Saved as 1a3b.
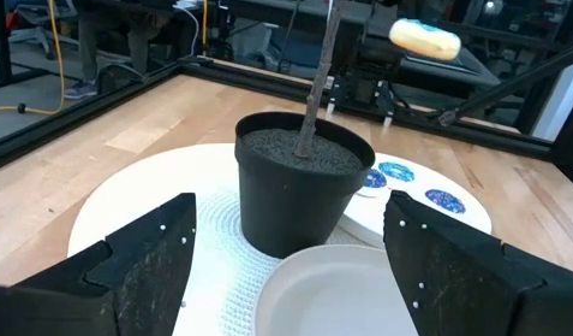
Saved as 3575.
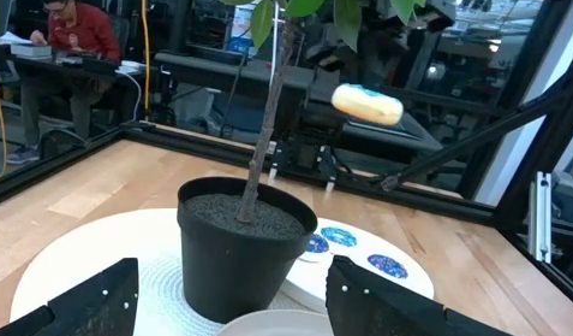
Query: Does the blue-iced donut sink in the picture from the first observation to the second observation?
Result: yes
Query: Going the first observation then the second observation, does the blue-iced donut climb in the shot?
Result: no
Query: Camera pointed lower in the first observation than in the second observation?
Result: yes
